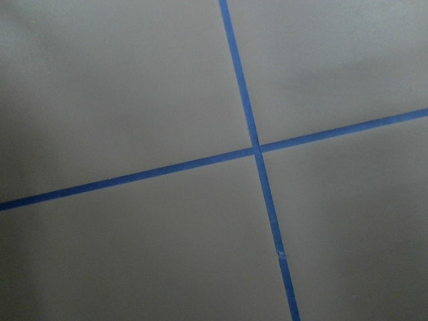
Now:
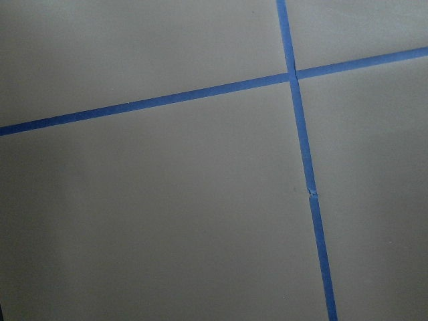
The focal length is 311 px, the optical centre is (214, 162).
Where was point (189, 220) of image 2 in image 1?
[169, 286]
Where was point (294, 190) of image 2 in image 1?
[264, 252]
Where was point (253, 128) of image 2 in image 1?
[224, 198]
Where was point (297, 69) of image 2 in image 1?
[261, 143]
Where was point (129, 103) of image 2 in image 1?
[110, 179]
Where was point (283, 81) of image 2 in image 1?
[249, 155]
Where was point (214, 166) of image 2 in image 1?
[190, 234]
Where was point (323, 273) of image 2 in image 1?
out of view
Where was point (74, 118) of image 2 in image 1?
[59, 195]
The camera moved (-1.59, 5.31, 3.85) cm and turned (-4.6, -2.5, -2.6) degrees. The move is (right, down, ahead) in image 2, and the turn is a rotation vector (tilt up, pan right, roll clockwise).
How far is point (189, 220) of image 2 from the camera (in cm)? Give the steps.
Same point in image 1: (169, 286)
Lens distortion: small
Without the rotation = (169, 286) rotated by (4.6, 2.5, 2.6) degrees = (179, 256)
Parallax in y = 256 − 220 = 36 px
Pixels from centre = 256 − 162 = 94 px
Depth = (focal length × move down − pixels from centre × move ahead) ÷ parallax = (311 × 5.31 − 94 × 3.85) ÷ 36 = (1651.41 − 361.9) ÷ 36 = 1289.51 ÷ 36 = 35.8 cm
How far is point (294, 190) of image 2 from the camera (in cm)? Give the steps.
Same point in image 1: (264, 252)
Lens distortion: small
Without the rotation = (264, 252) rotated by (4.6, 2.5, 2.6) degrees = (273, 229)
Parallax in y = 229 − 190 = 39 px
Pixels from centre = 229 − 162 = 67 px
Depth = (focal length × move down − pixels from centre × move ahead) ÷ parallax = (311 × 5.31 − 67 × 3.85) ÷ 39 = (1651.41 − 257.95) ÷ 39 = 1393.46 ÷ 39 = 35.7 cm
